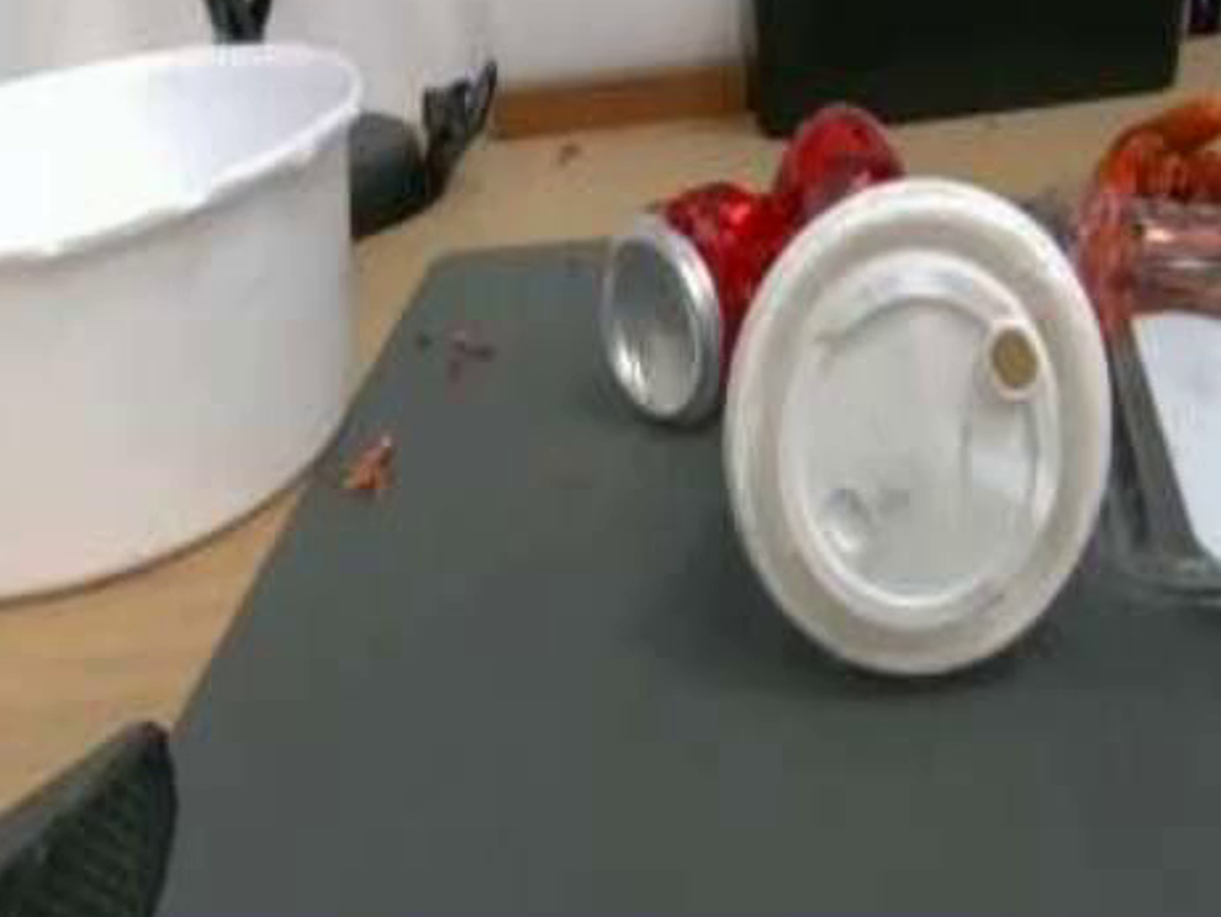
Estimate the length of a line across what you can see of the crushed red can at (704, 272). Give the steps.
Real span ≈ 13.2 cm
Opposite edges: (618, 383), (835, 107)
Span in the image = √((835 − 618)² + (383 − 107)²) = 351 px
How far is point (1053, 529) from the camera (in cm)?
30.4
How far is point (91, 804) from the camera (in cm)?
10.1
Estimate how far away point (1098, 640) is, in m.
0.326
